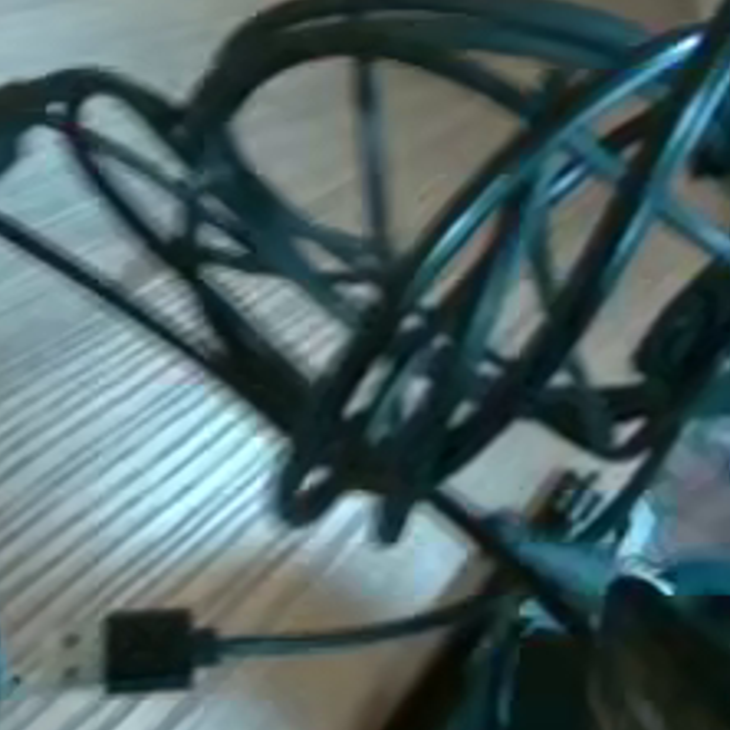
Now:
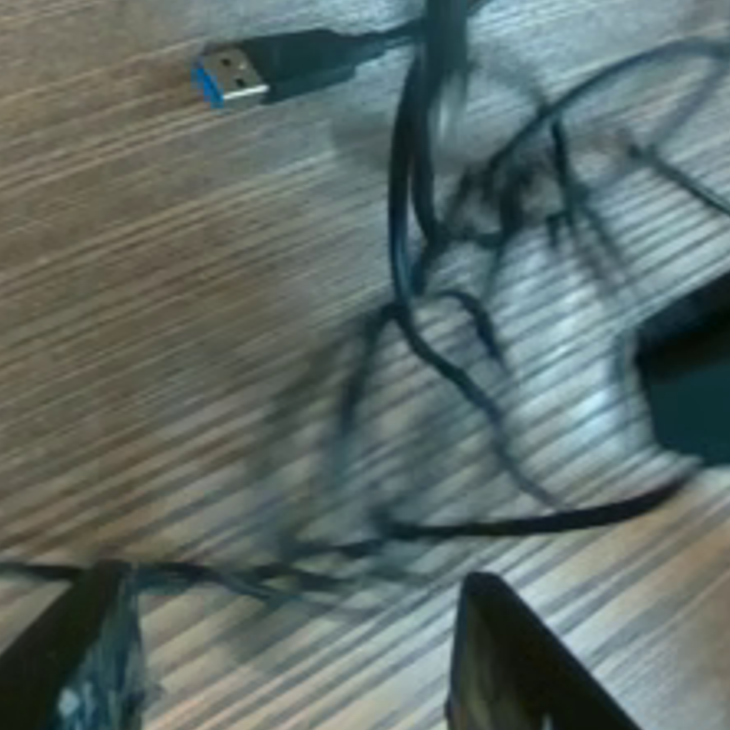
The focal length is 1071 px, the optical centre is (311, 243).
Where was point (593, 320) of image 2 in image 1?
[106, 428]
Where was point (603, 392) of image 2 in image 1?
[126, 489]
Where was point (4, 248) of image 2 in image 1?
out of view
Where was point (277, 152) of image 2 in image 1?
out of view
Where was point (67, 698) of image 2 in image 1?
on the gripper
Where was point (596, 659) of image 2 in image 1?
out of view
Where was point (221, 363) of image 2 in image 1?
out of view
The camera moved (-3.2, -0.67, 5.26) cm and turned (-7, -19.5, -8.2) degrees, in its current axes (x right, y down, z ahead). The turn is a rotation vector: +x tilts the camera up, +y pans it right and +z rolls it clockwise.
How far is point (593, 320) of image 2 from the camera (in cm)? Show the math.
Same point in image 1: (106, 428)
Lens distortion: small
With the camera's turn undone = (106, 428) rotated by (7, 19.5, 8.2) degrees = (459, 289)
Shift in x = 459 - 593 = -134 px
Pixels from centre = 459 - 311 = 148 px
Depth = (focal length * move right - pixels from centre * move ahead) / shift = (1071 * (-3.2) - 148 * 5.26) / (-134) = (-3427.2 - 778.48) / (-134) = -4205.68 / (-134) = 31.4 cm
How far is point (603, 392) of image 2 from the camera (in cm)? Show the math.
Same point in image 1: (126, 489)
Lens distortion: small
With the camera's turn undone = (126, 489) rotated by (7, 19.5, 8.2) degrees = (470, 351)
Shift in x = 470 - 603 = -133 px
Pixels from centre = 470 - 311 = 159 px
Depth = (focal length * move right - pixels from centre * move ahead) / shift = (1071 * (-3.2) - 159 * 5.26) / (-133) = (-3427.2 - 836.34) / (-133) = -4263.54 / (-133) = 32.1 cm
